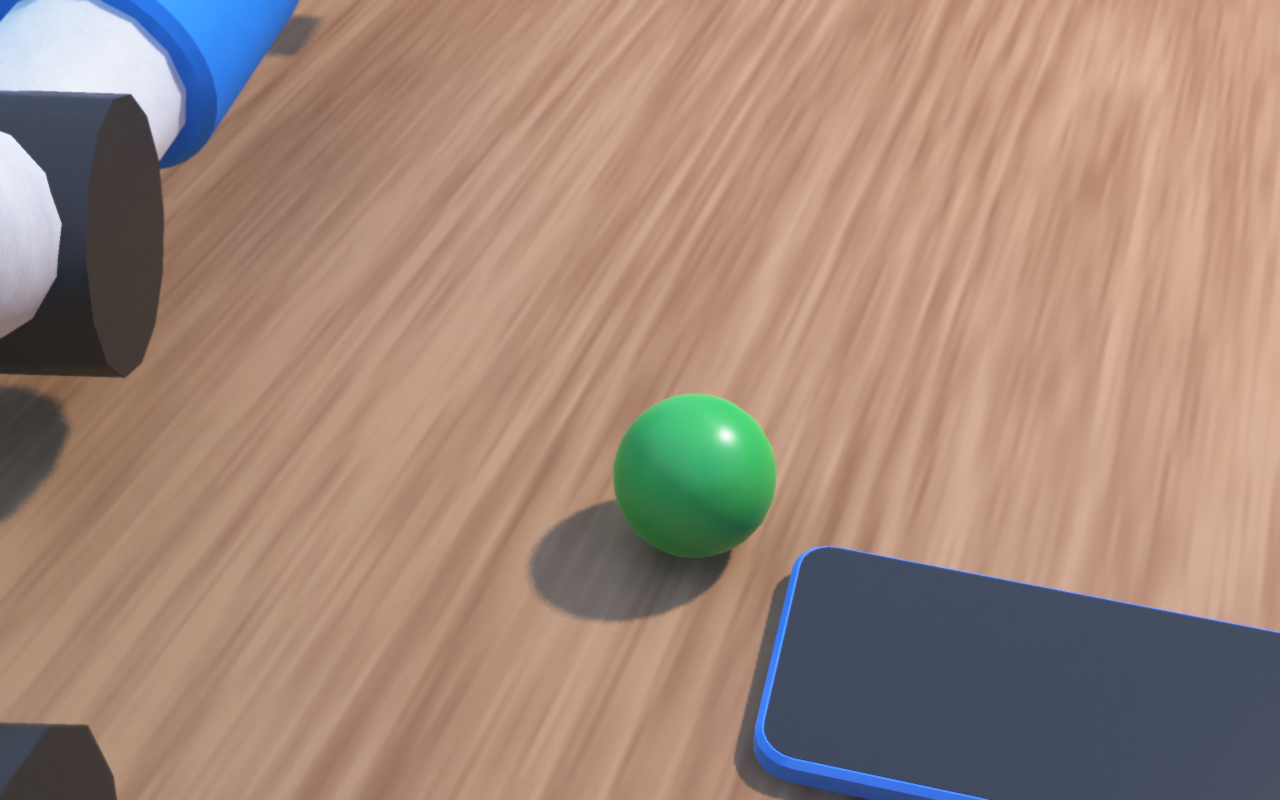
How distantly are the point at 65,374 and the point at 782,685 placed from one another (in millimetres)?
201

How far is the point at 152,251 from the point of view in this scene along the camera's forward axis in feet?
1.533

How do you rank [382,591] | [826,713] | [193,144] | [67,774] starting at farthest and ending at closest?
[193,144] > [382,591] > [826,713] > [67,774]

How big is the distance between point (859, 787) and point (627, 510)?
0.305 ft

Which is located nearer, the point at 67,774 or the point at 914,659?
the point at 67,774

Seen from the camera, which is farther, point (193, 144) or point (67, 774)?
point (193, 144)

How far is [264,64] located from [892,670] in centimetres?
36.2

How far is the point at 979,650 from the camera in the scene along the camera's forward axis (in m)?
0.421

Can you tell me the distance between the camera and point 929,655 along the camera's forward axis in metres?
0.419

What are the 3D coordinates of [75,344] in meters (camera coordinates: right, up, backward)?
(-0.140, 0.014, -0.422)

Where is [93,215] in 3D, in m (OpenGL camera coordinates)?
(-0.132, 0.045, -0.412)

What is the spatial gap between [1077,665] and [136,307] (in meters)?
0.260

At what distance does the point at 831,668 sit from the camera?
1.362 feet

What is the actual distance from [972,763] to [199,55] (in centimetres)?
28.2

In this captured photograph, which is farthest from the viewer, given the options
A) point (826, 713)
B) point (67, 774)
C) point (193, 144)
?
point (193, 144)

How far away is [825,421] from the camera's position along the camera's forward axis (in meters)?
0.498

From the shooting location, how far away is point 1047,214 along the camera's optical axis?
58.7cm

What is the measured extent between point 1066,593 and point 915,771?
74mm

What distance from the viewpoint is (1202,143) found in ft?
2.057

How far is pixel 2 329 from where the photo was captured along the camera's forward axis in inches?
14.87

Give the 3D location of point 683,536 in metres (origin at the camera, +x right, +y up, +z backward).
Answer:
(0.011, -0.035, -0.431)

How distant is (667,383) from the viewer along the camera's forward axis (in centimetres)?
50.9
